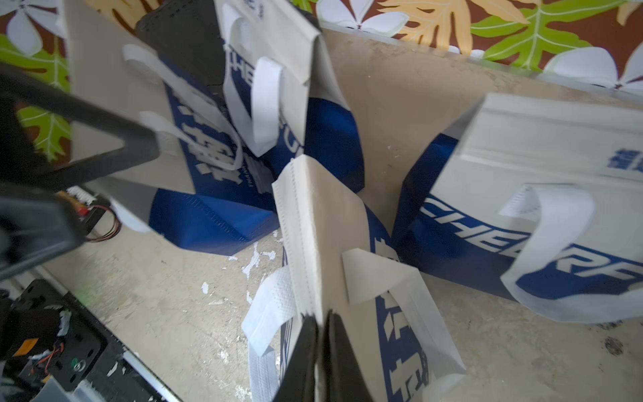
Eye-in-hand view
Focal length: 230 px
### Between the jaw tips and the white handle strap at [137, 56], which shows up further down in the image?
The jaw tips.

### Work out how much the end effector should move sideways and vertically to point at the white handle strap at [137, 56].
Left by 0.182 metres and up by 0.107 metres.

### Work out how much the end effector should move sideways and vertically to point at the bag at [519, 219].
Right by 0.140 metres and up by 0.005 metres.

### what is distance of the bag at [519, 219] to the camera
~0.159 metres.

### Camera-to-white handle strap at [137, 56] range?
~0.221 metres.

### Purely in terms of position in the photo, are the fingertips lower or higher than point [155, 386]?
Higher.

